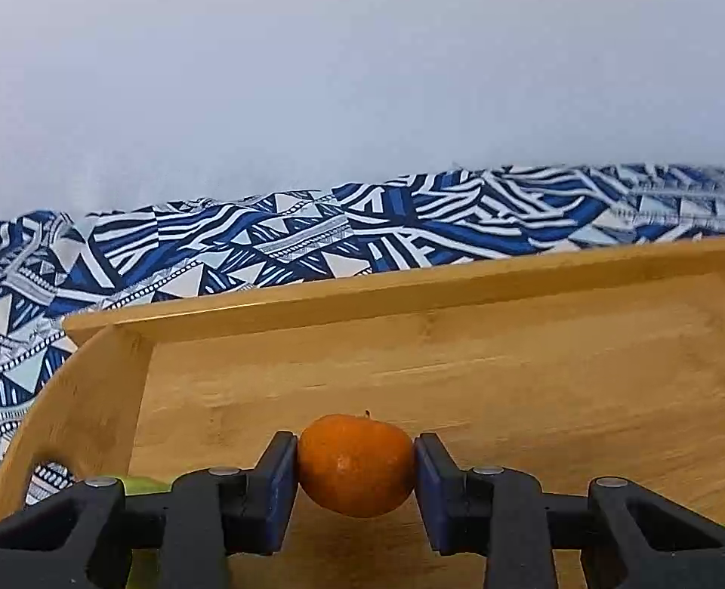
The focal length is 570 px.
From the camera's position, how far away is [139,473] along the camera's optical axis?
19.4 centimetres

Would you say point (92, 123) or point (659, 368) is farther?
point (92, 123)

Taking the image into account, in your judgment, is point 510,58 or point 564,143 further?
point 564,143

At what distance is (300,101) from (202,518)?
375 mm

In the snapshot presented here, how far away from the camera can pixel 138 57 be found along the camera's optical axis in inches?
14.53

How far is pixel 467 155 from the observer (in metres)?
0.45

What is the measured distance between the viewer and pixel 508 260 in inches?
10.12

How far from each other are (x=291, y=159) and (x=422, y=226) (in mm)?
143

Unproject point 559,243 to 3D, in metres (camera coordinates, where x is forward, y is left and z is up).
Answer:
(0.322, -0.118, 0.031)

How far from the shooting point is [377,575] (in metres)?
0.16

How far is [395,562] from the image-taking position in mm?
162

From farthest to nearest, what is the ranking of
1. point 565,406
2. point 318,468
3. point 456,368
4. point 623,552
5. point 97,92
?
point 97,92 > point 456,368 > point 565,406 > point 318,468 > point 623,552

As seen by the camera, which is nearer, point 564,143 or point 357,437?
point 357,437

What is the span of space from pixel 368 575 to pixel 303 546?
0.02 meters

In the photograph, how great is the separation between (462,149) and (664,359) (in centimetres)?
27.3

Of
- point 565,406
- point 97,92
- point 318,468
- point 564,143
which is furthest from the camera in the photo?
point 564,143

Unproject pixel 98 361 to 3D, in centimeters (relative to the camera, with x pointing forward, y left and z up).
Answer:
(22.0, 11.2, -2.8)

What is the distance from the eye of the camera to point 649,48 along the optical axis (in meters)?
0.41

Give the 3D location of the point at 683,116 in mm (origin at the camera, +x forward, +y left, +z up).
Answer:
(449, -301, 169)

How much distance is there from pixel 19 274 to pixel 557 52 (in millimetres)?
435

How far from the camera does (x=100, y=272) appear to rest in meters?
0.34

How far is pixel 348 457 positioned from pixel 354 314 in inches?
4.81

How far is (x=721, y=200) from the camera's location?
0.37 metres
